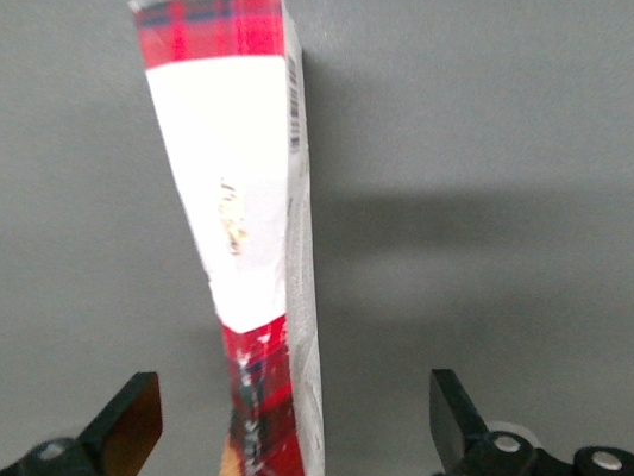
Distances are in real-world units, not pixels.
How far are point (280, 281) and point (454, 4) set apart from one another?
0.522ft

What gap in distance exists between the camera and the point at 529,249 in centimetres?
23.0

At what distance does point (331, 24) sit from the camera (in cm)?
21.2

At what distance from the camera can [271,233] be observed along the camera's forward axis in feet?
0.417

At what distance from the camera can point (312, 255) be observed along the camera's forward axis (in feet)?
0.776

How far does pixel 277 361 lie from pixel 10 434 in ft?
0.753

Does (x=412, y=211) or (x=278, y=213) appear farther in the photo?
(x=412, y=211)

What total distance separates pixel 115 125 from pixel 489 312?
212 millimetres

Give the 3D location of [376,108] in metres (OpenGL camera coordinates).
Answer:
(0.028, 0.062, -0.219)

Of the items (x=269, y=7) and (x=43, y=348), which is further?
(x=43, y=348)

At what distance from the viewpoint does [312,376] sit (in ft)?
0.698

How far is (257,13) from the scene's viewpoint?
11.3cm

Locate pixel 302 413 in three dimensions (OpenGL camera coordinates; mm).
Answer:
(-5, -61, -161)

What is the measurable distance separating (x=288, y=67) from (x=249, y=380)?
0.087m

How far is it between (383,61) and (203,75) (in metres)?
0.123

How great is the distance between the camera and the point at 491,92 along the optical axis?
8.44 inches

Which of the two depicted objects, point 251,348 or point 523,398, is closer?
point 251,348

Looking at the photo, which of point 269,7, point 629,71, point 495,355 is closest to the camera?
point 269,7

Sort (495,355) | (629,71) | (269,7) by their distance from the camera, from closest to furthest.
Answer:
(269,7), (629,71), (495,355)

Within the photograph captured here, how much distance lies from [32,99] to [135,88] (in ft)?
0.172

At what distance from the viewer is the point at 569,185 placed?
0.727ft

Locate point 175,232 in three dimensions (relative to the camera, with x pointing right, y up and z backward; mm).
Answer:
(-73, 3, -239)

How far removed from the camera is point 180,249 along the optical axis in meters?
0.241
